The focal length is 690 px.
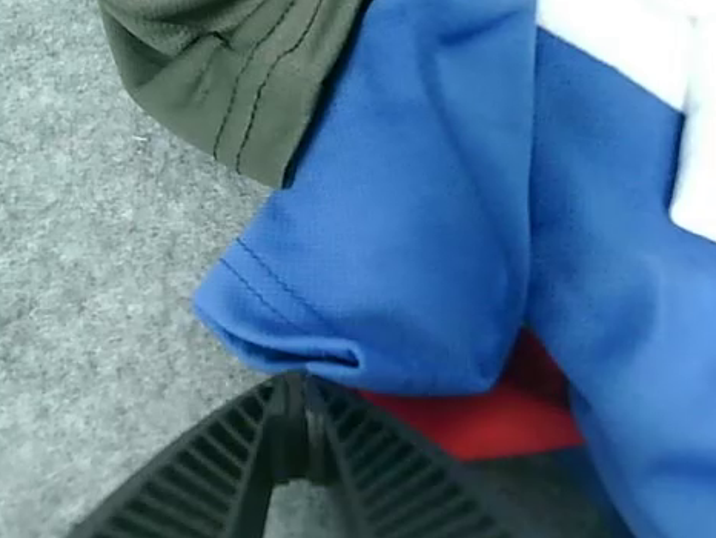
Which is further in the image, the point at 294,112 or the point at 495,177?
the point at 294,112

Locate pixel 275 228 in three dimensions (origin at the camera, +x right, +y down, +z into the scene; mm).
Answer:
(-17, -8, 140)

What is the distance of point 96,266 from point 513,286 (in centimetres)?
10.5

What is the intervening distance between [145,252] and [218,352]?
3.2 centimetres

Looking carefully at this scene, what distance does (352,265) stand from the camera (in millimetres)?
132

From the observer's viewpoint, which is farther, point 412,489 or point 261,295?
point 261,295

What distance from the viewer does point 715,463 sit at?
110mm

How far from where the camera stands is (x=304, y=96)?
145mm

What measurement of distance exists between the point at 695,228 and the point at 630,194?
0.040 ft

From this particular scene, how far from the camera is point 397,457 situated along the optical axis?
0.102 meters

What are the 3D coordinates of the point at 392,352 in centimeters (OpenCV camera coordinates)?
(0.6, 1.5, 12.6)

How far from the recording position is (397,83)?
0.421ft

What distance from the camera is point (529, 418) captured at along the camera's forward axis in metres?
0.144

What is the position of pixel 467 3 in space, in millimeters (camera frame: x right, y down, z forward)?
(17, -41, 108)

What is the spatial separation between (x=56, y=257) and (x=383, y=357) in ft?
0.310

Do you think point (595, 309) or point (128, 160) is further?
point (128, 160)

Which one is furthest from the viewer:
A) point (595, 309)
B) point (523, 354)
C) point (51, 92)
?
point (51, 92)

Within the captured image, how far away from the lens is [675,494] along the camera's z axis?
0.370 ft

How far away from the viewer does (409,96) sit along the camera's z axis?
0.126 m

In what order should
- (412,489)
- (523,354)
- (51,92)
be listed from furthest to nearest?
(51,92) > (523,354) > (412,489)

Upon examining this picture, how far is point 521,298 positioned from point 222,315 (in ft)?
0.190

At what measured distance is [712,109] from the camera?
0.122 meters
